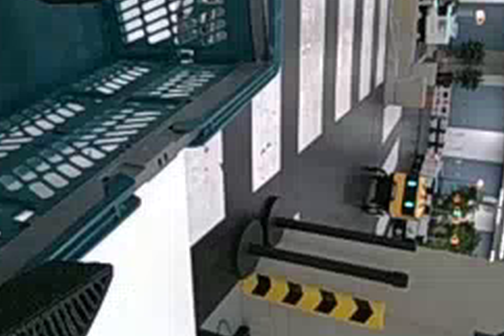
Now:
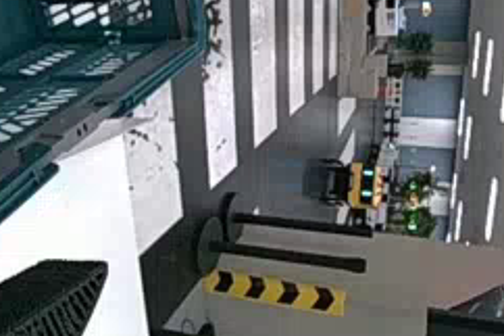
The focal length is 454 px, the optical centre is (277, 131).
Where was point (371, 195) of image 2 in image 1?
[414, 206]
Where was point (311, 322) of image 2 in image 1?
[348, 334]
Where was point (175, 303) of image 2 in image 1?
[213, 304]
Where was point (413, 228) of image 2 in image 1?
[455, 242]
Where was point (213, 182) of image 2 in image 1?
[256, 185]
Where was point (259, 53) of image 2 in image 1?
[307, 57]
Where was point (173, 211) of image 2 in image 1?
[216, 212]
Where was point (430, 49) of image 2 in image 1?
[481, 58]
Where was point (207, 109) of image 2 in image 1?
[254, 113]
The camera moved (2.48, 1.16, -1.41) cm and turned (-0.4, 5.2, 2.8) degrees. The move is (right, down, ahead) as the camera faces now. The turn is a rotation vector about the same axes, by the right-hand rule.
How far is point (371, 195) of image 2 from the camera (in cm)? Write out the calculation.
In image 1: (414, 206)
Lens distortion: small
With the camera's turn undone = (414, 206) rotated by (0.4, -5.2, -2.8) degrees = (373, 195)
Disparity in x = 373 - 371 = 2 px, too small to triangulate
Depth by eye ≈ 569.2 cm
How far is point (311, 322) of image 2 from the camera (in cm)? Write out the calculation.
In image 1: (348, 334)
Lens distortion: small
With the camera's turn undone = (348, 334) rotated by (0.4, -5.2, -2.8) degrees = (316, 325)
Disparity in x = 316 - 311 = 5 px, too small to triangulate
Depth by eye ≈ 245.6 cm
